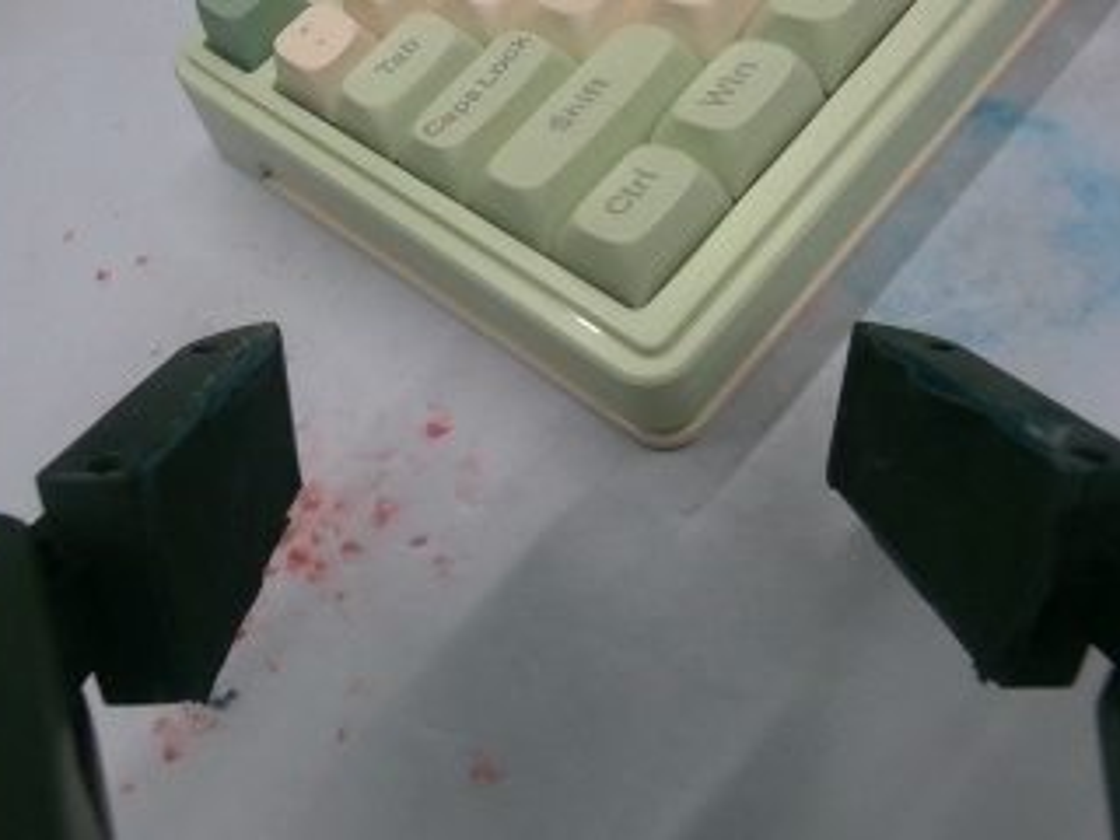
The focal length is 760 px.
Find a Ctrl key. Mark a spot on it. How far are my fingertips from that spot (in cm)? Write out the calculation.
Where the fingertips would meet: pixel (559, 388), depth ≈ 10.8 cm
Ctrl key: pixel (642, 222), depth ≈ 10.8 cm
Ahead = object depth - fingertip depth = 10.8 - 10.8 = 0.0 cm
Right of the fingertips ≈ 1.2 cm
Down from the fingertips ≈ -2.4 cm
Distance = √(ahead² + right² + down²) = √(0.0² + 1.2² + (-2.4)²) = 2.7 cm
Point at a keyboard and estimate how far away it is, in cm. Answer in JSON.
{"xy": [621, 166], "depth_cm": 11.5}
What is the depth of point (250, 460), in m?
0.093
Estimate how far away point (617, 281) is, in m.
0.111
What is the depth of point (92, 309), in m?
0.185
